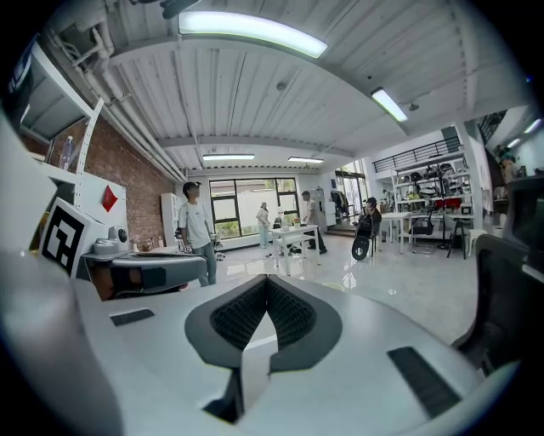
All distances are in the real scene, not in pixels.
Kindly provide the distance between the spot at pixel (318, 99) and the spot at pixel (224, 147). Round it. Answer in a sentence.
A string stretched from the spot at pixel (318, 99) to the spot at pixel (224, 147) would measure 2.34 m.
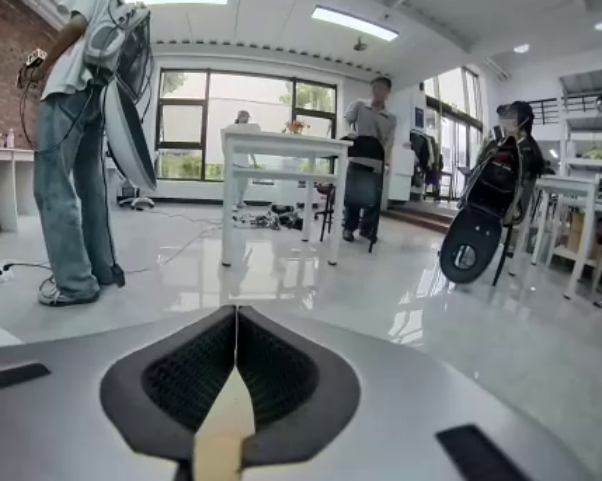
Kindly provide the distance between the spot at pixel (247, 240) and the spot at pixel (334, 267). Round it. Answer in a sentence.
A string stretched from the spot at pixel (247, 240) to the spot at pixel (334, 267) would measure 0.74 m.
